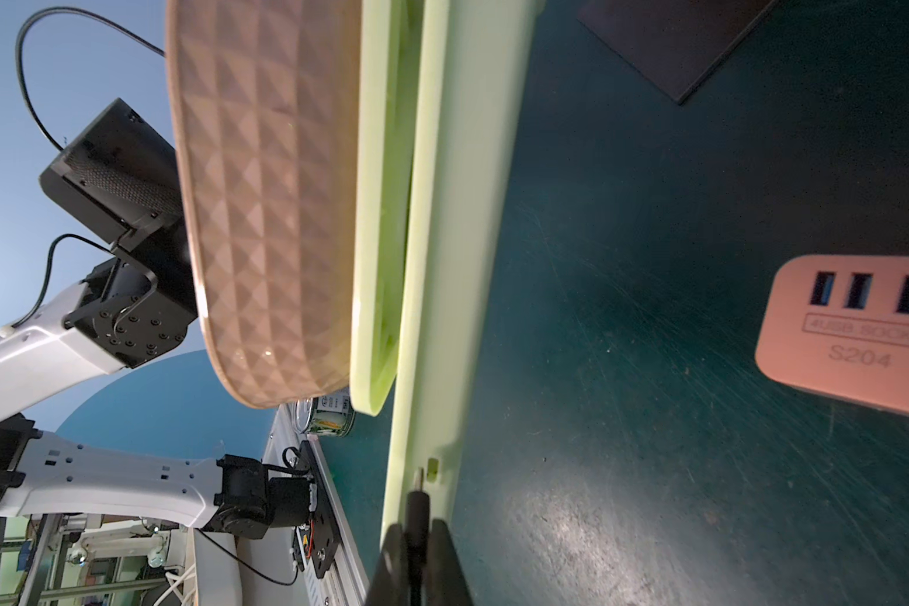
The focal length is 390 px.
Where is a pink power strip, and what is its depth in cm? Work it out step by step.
Position in the image: (866, 324)
Endpoints: (862, 403), (864, 256)
Apparent size = √((864 − 862)² + (403 − 256)²) = 147 px
Actual size ≈ 5.0 cm
Depth = focal length × actual size ÷ apparent size = 390 × 5.0 ÷ 147 = 13.3 cm
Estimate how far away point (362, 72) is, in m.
0.07
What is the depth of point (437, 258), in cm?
8.2
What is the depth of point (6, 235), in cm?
58.0
